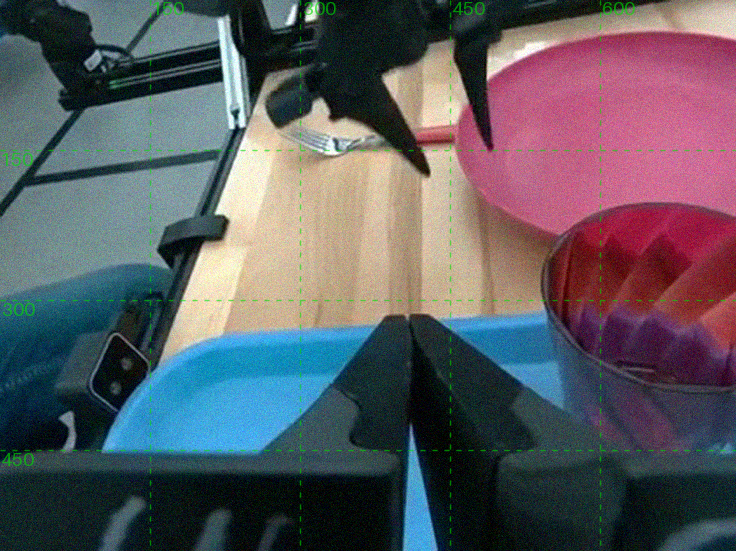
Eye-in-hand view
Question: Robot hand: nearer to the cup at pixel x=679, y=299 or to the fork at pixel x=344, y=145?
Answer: The cup is the closer one.

